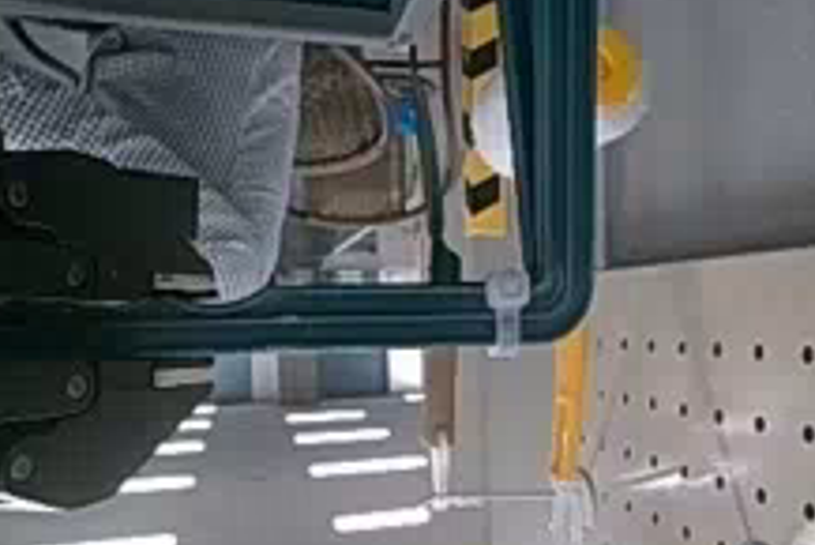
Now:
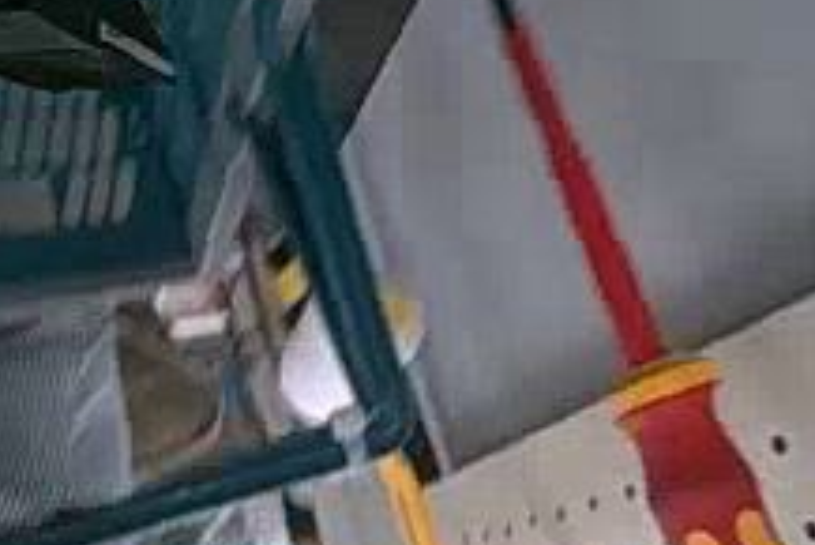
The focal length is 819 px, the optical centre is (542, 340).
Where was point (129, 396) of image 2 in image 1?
[305, 92]
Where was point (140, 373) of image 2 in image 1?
[320, 71]
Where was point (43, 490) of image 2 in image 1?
[211, 162]
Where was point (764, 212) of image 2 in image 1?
out of view
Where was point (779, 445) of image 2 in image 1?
out of view
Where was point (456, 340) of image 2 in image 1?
[657, 130]
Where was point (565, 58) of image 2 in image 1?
out of view
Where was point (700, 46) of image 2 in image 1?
out of view
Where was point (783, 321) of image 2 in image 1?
out of view
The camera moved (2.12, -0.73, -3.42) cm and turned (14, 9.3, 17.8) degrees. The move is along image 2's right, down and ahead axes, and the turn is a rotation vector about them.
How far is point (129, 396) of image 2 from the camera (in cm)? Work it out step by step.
Same point in image 1: (305, 92)
Lens distortion: small
With the camera's turn undone = (305, 92) rotated by (-14, -9.3, -17.8) degrees = (127, 394)
Disparity in x = 127 − 129 = -2 px, too small to triangulate
Depth by eye ≈ 140.9 cm
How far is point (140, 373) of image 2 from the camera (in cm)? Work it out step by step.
Same point in image 1: (320, 71)
Lens distortion: small
With the camera's turn undone = (320, 71) rotated by (-14, -9.3, -17.8) degrees = (139, 369)
Disparity in y = 369 − 373 = -4 px, too small to triangulate
Depth by eye ≈ 141.1 cm
